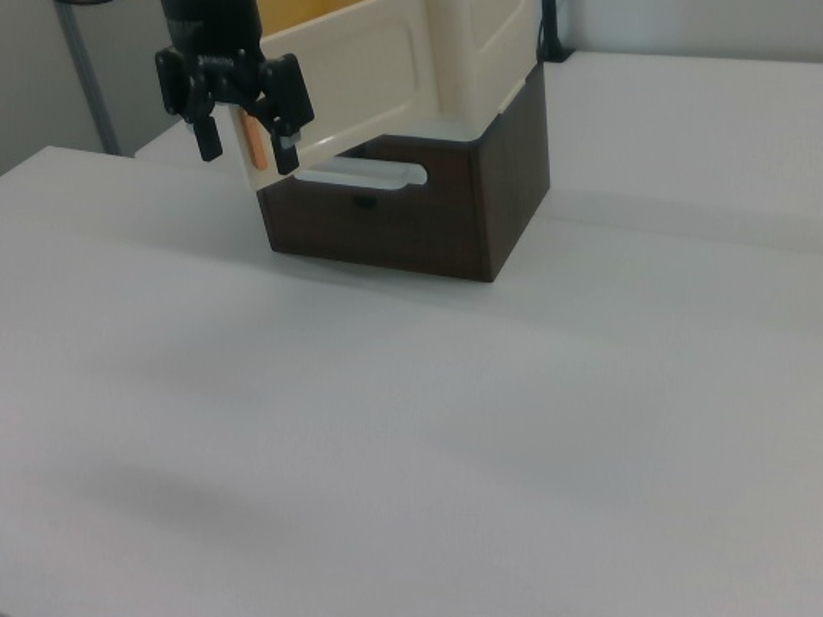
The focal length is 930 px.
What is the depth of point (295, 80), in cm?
76.8
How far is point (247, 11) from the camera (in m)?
0.76
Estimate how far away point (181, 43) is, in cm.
75.7
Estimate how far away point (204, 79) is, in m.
0.79
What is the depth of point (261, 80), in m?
0.79
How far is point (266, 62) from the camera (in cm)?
76.2
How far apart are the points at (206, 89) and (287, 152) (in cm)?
8.9
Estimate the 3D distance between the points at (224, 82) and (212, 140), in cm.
9.3
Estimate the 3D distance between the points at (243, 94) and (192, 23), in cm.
7.0
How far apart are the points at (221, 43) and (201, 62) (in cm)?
5.1
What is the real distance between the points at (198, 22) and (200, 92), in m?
0.08
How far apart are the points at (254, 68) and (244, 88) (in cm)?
2.1
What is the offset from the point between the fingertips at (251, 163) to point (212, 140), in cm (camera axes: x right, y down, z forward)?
-3.8, -2.3, 1.6
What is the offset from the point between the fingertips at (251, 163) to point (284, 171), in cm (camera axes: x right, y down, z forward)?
3.5, 1.0, -3.4
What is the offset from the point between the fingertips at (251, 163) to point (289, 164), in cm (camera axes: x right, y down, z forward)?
4.0, 0.5, -3.6
